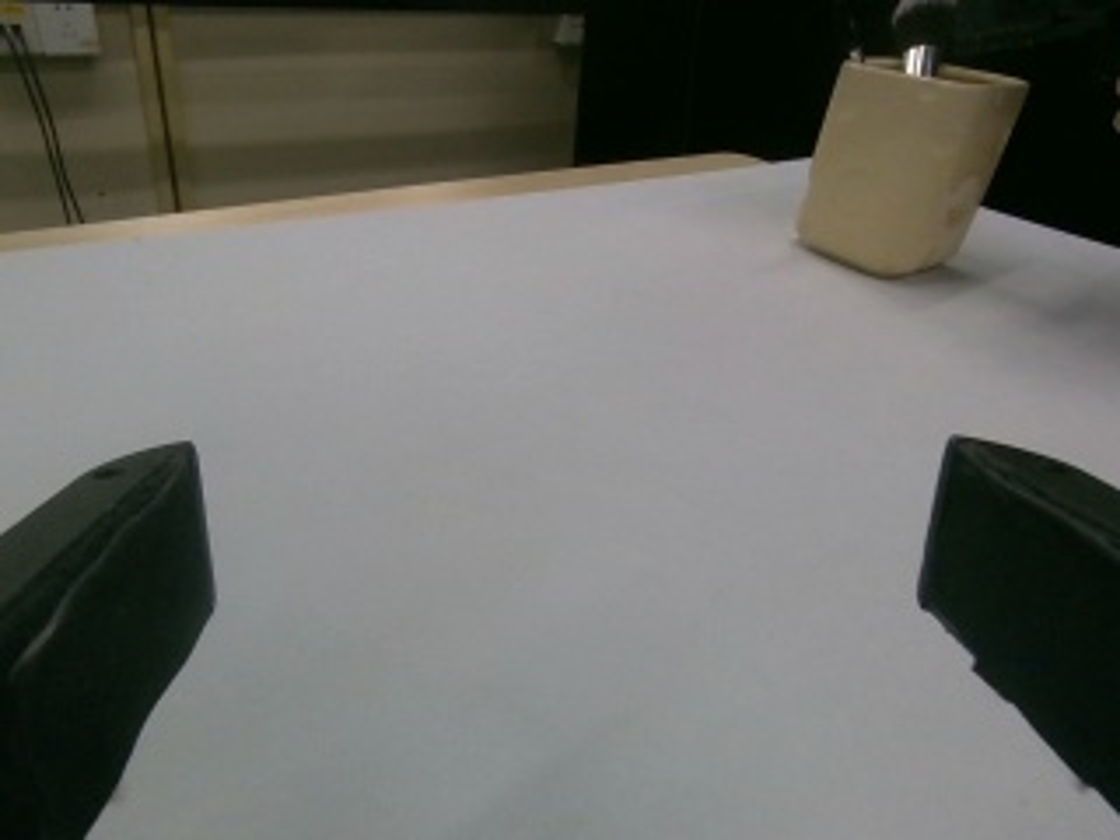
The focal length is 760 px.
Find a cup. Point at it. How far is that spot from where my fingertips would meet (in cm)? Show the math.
Where the fingertips would meet: at (555, 471), depth: about 11.4 cm
Cup: at (908, 166), depth: about 41.4 cm
Forward = object depth - fingertip depth = 41.4 - 11.4 = 30.0 cm
Right of the fingertips: about 21.9 cm
Down from the fingertips: about -14.7 cm
Total distance = sqrt(forward^2 + right^2 + down^2) = sqrt(30.0^2 + 21.9^2 + (-14.7)^2) = 39.9 cm
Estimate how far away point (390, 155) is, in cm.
170.6
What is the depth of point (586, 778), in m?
0.17
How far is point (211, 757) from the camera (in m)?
0.17
